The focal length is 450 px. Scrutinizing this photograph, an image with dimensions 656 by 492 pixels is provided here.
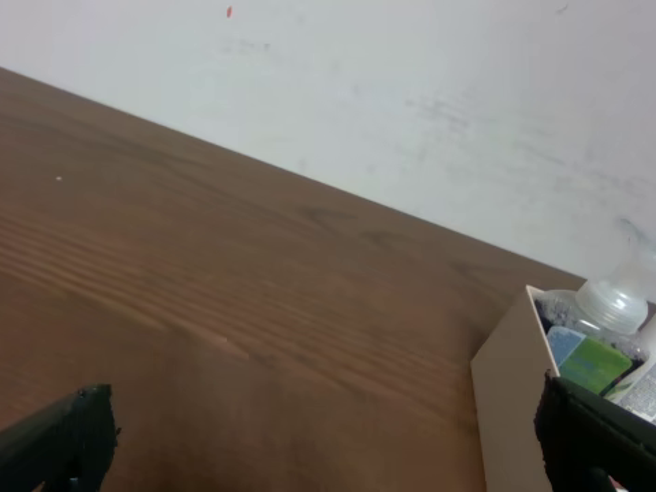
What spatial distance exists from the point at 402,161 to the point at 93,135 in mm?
382

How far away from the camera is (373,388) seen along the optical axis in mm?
331

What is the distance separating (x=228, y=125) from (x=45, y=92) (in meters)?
0.238

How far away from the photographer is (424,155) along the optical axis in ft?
1.917

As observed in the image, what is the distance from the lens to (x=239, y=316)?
0.347m

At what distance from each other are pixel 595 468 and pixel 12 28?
28.95 inches

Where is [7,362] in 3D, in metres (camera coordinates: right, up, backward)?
(-0.185, -0.067, -0.249)

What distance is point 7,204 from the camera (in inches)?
14.23

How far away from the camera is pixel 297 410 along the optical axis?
291mm

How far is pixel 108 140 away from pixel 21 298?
28.2cm

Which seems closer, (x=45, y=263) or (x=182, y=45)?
(x=45, y=263)

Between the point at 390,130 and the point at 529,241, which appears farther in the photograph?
the point at 529,241

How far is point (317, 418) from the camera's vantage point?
11.48 inches

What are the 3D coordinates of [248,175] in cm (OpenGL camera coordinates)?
(-10.1, 8.9, -56.0)

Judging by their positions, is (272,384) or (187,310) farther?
(187,310)

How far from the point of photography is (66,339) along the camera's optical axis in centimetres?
27.5

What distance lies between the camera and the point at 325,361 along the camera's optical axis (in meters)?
0.338

